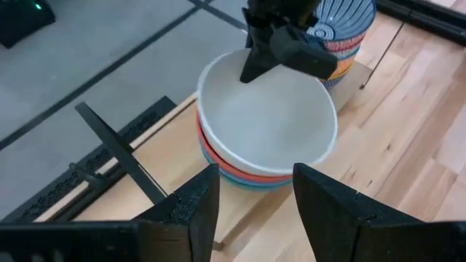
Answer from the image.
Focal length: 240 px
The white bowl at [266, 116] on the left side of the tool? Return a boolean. False
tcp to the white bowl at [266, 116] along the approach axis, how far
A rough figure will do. 21 centimeters
